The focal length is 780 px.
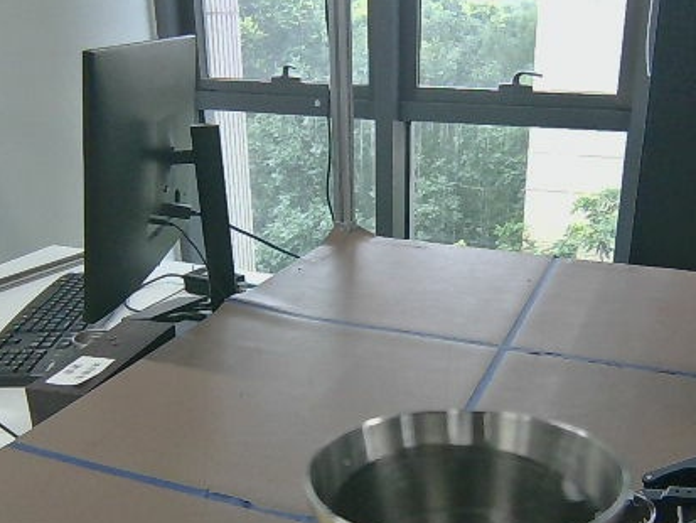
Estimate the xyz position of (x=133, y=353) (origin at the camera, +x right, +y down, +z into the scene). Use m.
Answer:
(-0.282, 0.122, 1.050)

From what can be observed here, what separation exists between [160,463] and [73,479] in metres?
0.077

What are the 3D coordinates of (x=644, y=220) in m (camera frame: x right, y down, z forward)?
(0.693, -0.097, 1.803)

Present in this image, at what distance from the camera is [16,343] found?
121.3 centimetres

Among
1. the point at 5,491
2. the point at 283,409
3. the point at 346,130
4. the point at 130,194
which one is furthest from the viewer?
the point at 346,130

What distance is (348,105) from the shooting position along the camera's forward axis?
1.367m

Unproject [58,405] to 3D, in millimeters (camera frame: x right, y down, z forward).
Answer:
(-346, 173, 953)

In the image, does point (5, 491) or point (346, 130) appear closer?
point (5, 491)

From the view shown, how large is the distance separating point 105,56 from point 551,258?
2.519 feet

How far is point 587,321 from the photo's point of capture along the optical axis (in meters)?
1.051

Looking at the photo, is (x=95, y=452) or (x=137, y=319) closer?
(x=95, y=452)

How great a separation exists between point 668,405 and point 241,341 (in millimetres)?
516

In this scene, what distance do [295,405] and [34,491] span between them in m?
0.266

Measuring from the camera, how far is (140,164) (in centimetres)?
105.4

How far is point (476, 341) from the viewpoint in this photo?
0.989 m

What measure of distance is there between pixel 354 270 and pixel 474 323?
278 millimetres

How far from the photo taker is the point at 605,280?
1199 mm

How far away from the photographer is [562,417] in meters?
0.802

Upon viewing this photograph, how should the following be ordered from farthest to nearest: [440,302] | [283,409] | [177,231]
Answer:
[177,231]
[440,302]
[283,409]

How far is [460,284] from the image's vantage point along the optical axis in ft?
3.938

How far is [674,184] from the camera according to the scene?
175.6 centimetres

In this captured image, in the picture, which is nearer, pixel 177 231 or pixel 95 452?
pixel 95 452

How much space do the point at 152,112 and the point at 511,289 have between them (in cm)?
56.6
